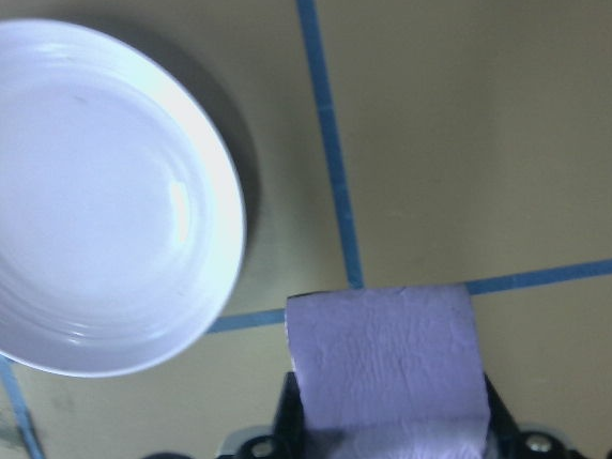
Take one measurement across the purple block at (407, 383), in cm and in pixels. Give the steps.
Physical span ≈ 5.0 cm
Edges: (299, 390), (484, 379)
Span in pixels = sqrt((484 - 299)^2 + (390 - 379)^2) = 185 px
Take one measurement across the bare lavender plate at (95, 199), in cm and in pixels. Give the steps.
Physical span ≈ 19.2 cm
Edges: (123, 43), (123, 375)
Span in pixels = 375 - 43 = 332 px
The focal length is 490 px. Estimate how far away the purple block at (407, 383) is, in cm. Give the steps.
Depth = focal length * physical span / span in pixels = 490 * 5.0 / 185 = 13.2 cm
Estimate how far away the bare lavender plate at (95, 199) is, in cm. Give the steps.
Depth = focal length * physical span / span in pixels = 490 * 19.2 / 332 = 28.3 cm
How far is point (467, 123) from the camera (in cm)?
28.5
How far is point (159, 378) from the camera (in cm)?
32.8
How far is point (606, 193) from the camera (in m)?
0.296
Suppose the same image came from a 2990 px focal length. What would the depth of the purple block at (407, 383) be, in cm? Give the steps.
Depth = focal length * physical span / span in pixels = 2990 * 5.0 / 185 = 80.8 cm
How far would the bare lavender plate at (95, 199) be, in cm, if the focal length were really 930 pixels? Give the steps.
Depth = focal length * physical span / span in pixels = 930 * 19.2 / 332 = 53.8 cm
